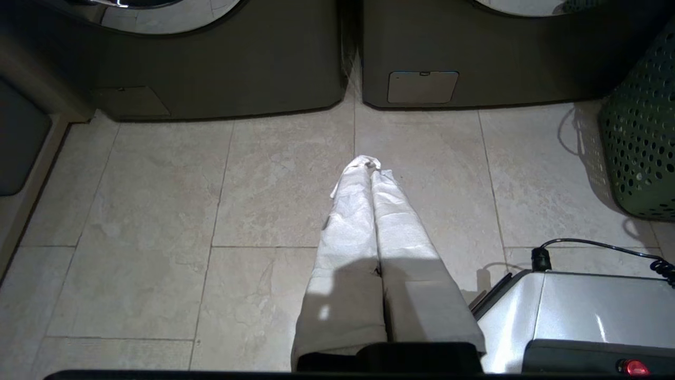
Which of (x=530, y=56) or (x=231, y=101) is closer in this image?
(x=530, y=56)

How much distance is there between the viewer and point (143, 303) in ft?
2.66

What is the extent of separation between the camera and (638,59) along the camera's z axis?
810mm

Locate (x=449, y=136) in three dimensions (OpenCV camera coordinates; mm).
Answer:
(307, -156, 928)

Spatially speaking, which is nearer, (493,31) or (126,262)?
(493,31)

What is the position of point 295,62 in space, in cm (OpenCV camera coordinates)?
(-9.7, -31.4, 81.6)

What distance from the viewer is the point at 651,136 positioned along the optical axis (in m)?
0.69

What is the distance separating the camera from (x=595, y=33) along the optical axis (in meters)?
0.73

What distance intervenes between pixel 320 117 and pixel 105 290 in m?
0.70

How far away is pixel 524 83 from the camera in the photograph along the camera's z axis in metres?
0.86

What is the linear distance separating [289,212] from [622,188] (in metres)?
0.78

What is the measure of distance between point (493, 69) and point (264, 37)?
1.777 feet

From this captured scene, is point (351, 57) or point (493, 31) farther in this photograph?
point (351, 57)

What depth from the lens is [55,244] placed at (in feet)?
2.94

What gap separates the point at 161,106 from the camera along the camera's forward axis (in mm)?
923

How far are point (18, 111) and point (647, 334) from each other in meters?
1.39

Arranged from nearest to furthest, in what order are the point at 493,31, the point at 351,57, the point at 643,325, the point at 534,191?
the point at 643,325 < the point at 493,31 < the point at 534,191 < the point at 351,57

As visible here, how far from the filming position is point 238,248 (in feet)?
2.77

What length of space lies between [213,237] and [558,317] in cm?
73.0

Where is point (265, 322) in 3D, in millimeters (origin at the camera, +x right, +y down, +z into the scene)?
(-158, 286, 770)

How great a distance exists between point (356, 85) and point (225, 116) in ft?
1.28

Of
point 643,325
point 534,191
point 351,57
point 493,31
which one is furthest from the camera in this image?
point 351,57

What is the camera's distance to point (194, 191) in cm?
91.7
